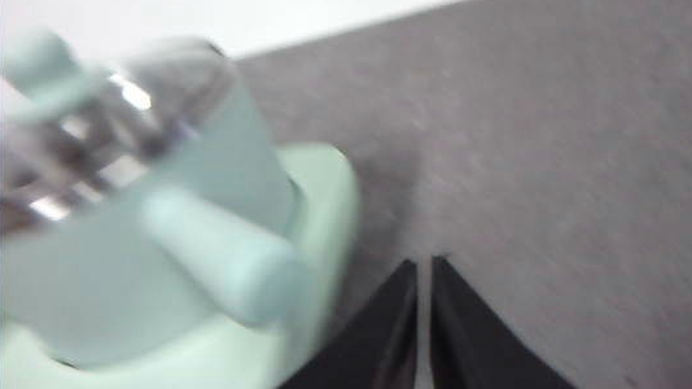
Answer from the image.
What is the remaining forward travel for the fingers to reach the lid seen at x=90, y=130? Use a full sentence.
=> The along-axis distance from the fingertips to the lid seen at x=90, y=130 works out to 145 millimeters.
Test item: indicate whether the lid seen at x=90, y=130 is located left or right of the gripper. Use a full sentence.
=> The side of the gripper that the lid seen at x=90, y=130 is on is the left.
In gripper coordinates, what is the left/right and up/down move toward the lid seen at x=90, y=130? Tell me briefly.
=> Move the gripper 150 millimeters left and 20 millimeters down.
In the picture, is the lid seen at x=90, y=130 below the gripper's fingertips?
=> No.
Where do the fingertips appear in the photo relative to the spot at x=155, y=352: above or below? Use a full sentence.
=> The fingertips appear above the spot at x=155, y=352 in the photo.
